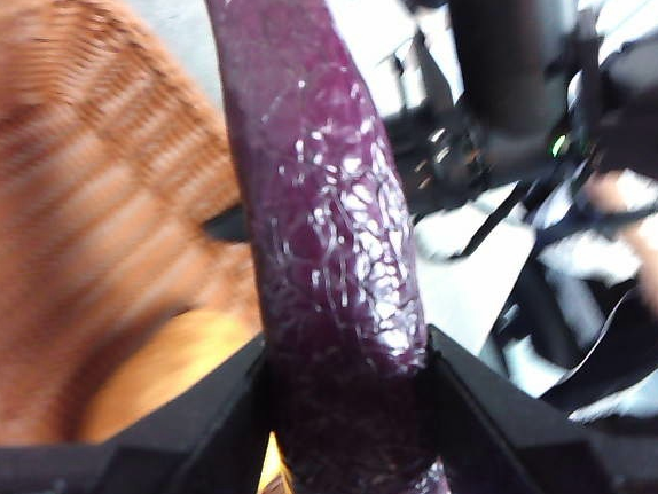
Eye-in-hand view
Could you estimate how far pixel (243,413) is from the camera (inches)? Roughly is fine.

4 inches

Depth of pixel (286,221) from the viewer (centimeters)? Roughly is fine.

10 centimeters

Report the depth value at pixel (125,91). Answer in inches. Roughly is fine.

11 inches

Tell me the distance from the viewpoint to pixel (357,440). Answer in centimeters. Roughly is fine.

11 centimeters

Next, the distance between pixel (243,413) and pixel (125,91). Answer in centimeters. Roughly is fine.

24 centimeters

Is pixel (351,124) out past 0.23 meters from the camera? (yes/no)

no

